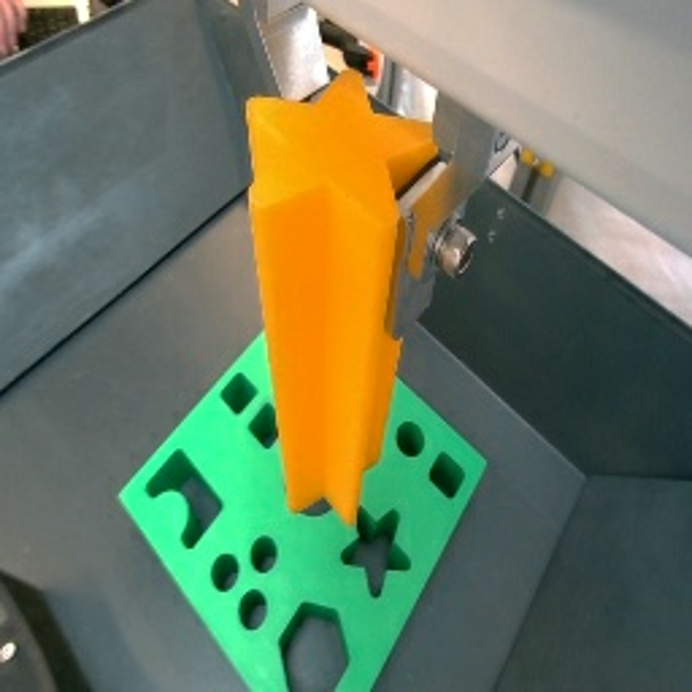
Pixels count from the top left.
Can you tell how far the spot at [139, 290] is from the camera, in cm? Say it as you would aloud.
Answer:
Fifty-one centimetres
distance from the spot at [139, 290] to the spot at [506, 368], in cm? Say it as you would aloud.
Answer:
Forty-three centimetres
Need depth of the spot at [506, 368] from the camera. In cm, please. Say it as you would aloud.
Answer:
Forty-five centimetres
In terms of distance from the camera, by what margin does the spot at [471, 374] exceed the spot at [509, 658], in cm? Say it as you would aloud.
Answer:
Thirteen centimetres
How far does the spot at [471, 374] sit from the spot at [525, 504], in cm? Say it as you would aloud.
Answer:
Twelve centimetres
